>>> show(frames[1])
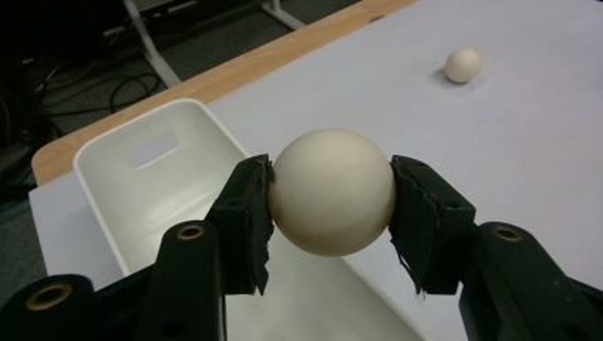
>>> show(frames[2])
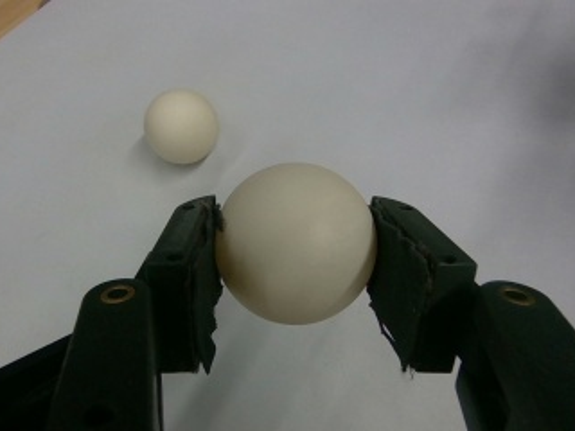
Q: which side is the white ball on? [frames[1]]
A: right
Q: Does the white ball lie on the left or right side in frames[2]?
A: left
